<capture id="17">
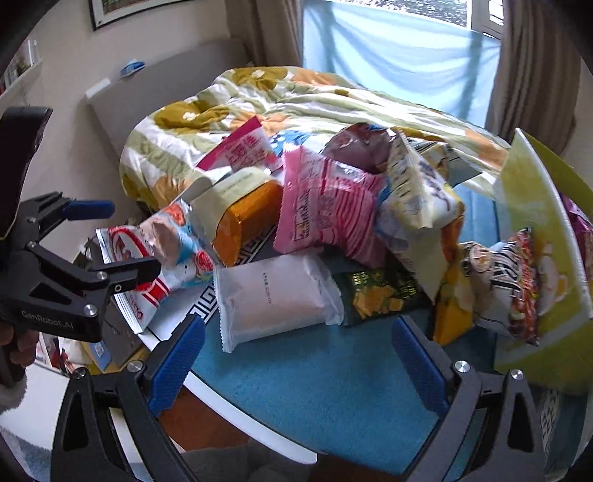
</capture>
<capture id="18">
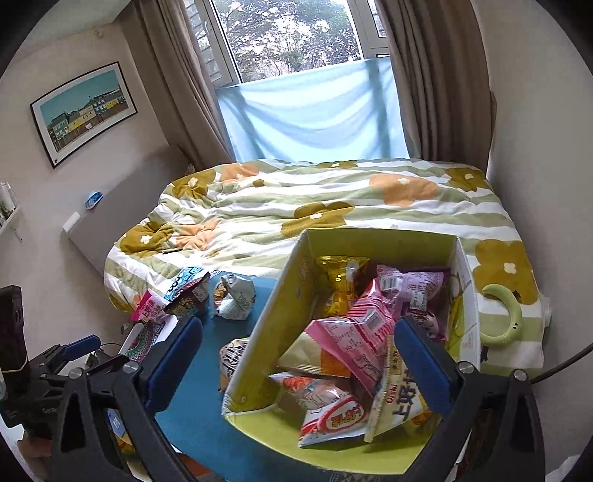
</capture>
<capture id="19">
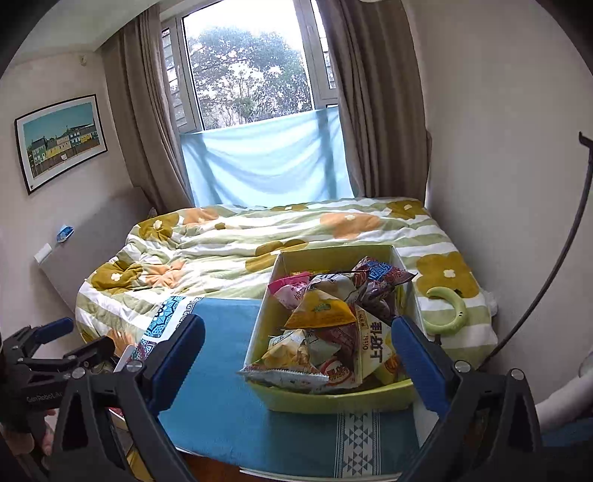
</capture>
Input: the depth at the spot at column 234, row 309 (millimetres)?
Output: Roughly 550 mm.
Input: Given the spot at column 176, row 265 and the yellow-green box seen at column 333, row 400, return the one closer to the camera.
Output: The yellow-green box seen at column 333, row 400 is closest.
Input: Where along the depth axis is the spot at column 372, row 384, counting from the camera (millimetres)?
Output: Around 265 mm.
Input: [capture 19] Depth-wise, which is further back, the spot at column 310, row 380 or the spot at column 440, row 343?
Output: That's the spot at column 440, row 343.
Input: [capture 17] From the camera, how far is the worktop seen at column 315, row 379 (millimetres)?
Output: About 162 mm from the camera.
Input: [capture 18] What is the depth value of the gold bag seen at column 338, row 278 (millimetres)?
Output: About 334 mm.
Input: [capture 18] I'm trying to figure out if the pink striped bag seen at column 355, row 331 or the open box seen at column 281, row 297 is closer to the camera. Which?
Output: The pink striped bag, I think.
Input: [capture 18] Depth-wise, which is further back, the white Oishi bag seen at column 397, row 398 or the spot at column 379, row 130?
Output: That's the spot at column 379, row 130.
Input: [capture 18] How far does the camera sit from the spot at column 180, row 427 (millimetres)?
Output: 268 mm from the camera.
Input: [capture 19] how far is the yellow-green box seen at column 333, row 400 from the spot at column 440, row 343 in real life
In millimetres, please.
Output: 469 mm
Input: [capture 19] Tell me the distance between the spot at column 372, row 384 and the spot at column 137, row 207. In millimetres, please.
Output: Close to 1841 mm.
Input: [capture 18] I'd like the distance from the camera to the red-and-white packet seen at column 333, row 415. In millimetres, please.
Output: About 186 mm.
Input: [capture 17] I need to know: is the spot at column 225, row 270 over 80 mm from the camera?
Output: yes
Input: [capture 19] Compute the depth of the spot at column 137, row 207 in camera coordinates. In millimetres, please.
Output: Roughly 1446 mm.
